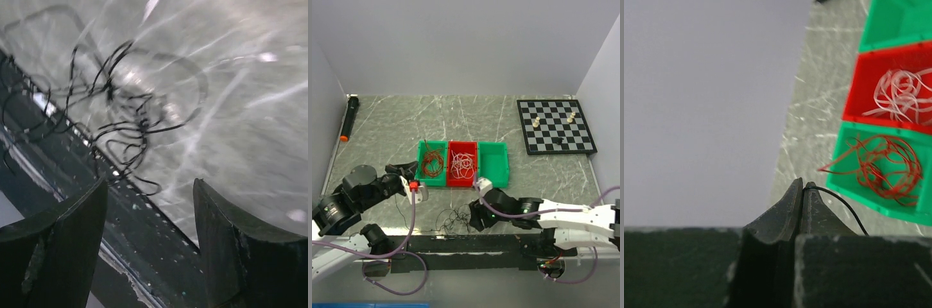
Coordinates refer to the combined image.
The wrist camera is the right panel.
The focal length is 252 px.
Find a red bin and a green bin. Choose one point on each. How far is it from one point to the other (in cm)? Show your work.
Red bin: at (913, 54), depth ≈ 36.5 cm
Green bin: at (888, 206), depth ≈ 35.6 cm
Difference across the image ≈ 22.4 cm
Depth difference = 36.5 - 35.6 = 0.9 cm
Distance = √(difference across the image² + depth difference²) = √(22.4² + 0.9²) = 22.4 cm
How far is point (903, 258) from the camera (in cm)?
3.2
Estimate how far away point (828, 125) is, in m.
0.597
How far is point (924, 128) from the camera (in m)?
0.336
